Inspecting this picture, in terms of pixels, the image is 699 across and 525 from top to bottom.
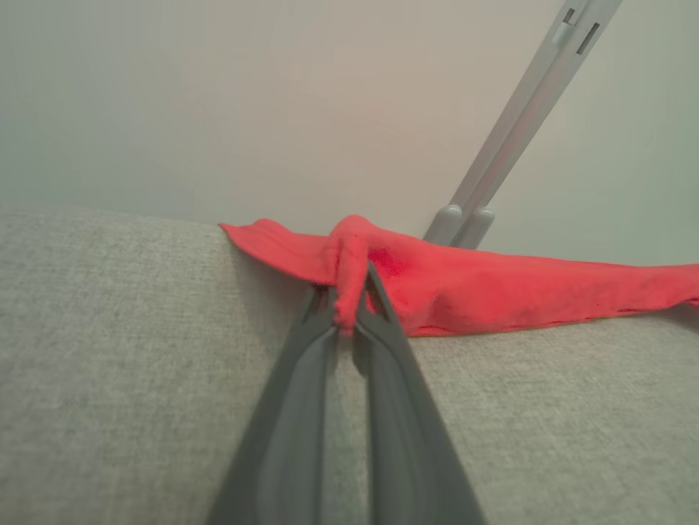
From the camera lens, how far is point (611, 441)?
0.12 metres

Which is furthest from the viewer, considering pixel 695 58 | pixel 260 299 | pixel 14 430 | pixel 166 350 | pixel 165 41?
pixel 695 58

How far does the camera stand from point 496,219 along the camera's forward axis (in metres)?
0.57

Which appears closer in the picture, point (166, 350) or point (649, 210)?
point (166, 350)

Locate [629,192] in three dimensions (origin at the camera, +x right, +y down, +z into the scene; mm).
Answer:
(444, -112, 569)

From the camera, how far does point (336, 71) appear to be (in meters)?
0.37

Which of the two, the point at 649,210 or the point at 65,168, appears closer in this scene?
the point at 65,168

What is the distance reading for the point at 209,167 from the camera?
0.42m

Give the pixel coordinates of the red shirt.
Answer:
(523, 291)

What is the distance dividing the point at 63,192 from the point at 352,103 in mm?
360

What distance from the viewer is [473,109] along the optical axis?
425 millimetres

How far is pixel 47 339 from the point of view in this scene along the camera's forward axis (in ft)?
0.29

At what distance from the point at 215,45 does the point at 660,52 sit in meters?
0.51

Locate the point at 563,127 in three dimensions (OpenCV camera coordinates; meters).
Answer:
(0.282, -0.178, 0.471)

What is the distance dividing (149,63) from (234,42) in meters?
0.09

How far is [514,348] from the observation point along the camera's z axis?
14.0 centimetres

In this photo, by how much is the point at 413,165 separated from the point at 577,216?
31.9 centimetres

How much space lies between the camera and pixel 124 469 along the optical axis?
7.4cm
